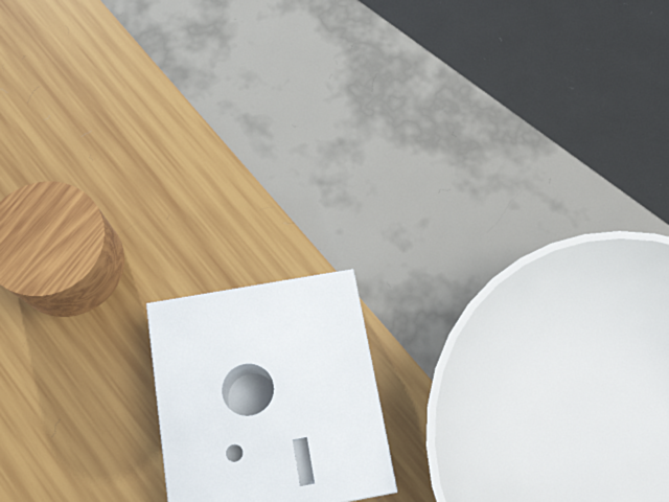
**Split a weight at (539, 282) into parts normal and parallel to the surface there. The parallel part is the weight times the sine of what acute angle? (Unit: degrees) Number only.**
62

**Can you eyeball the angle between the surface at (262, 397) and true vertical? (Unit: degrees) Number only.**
90

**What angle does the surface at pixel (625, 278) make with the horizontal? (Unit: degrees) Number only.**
58

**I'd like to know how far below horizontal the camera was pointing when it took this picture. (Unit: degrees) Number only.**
72

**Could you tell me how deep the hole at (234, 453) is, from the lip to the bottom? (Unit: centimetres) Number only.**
1

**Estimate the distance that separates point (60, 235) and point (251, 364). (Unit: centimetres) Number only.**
10

